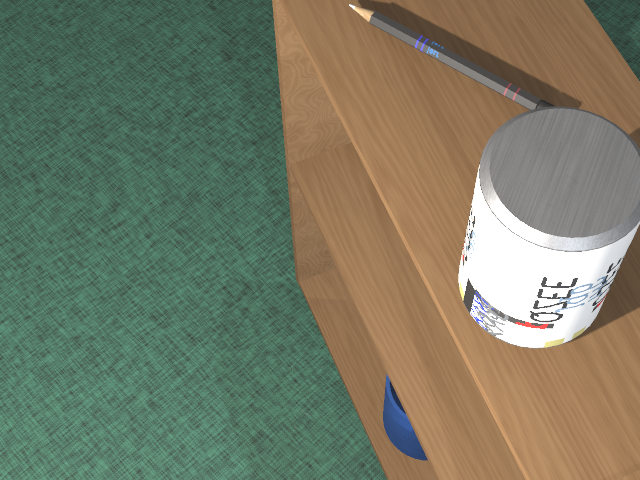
What is the depth value of the surface at (394, 418)? (in centimetres) Leave out the unit.
89.5
How far would I have to move to get from the pencil at (452, 59) to the can at (549, 224) in a straight line? (in centimetres) Leave out the unit.
19.7
Please identify which of the can at (549, 224) and the pencil at (452, 59) is nearest the camera.
can
Checking: how far is the surface at (15, 404) from my camera right now? (in centimetres) Leave out the unit.
97.8
